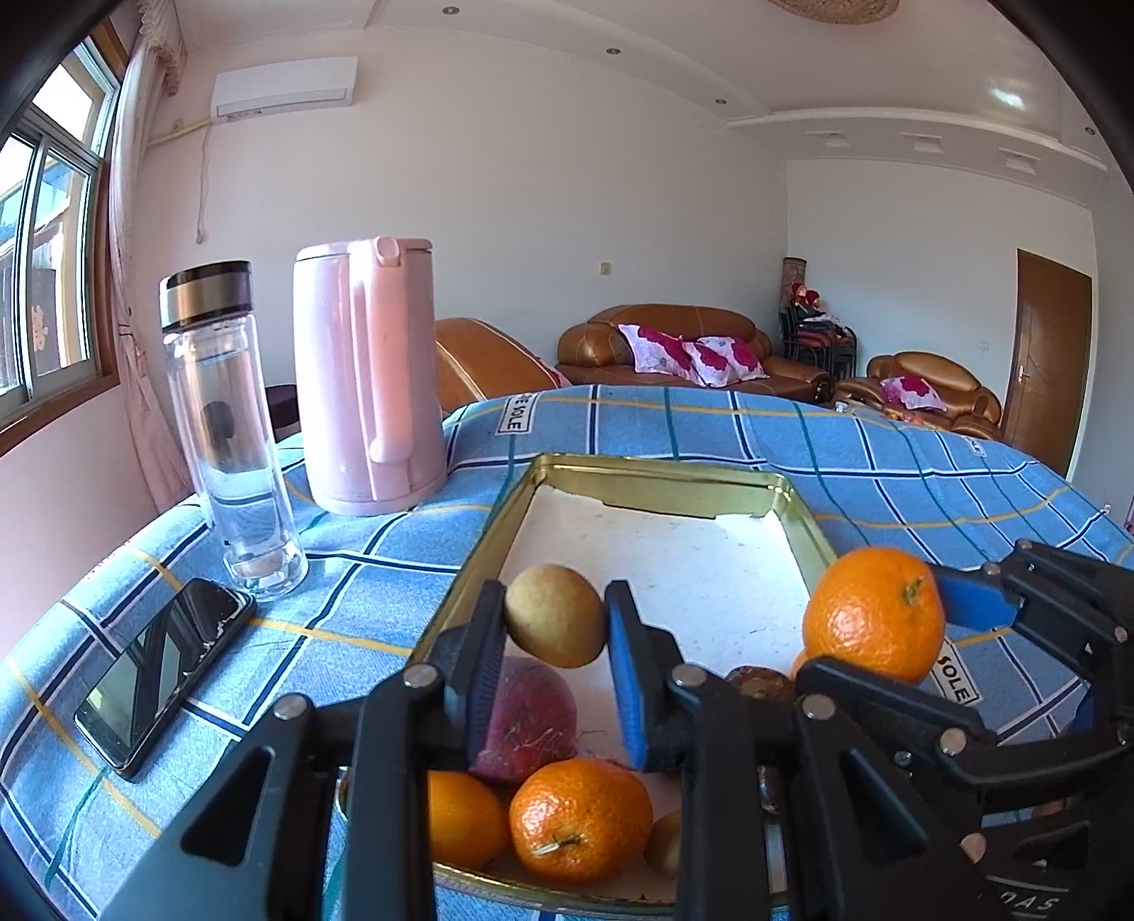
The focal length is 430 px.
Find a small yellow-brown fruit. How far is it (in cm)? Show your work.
Pixel: (555, 615)
Edge pixels: (556, 564), (556, 667)
Size in the image = 667 - 564 = 103 px
Actual size ≈ 2.7 cm
Distance = focal length · actual size / size in the image = 430 · 2.7 / 103 = 11.3 cm
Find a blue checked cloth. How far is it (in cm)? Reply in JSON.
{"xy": [887, 454], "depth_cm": 38.4}
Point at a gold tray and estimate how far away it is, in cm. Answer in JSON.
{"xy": [660, 477], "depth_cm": 32.6}
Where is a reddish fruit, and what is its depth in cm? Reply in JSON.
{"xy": [525, 716], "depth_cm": 12.7}
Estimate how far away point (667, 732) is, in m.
0.068
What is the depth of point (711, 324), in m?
3.032
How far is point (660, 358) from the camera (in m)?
2.390
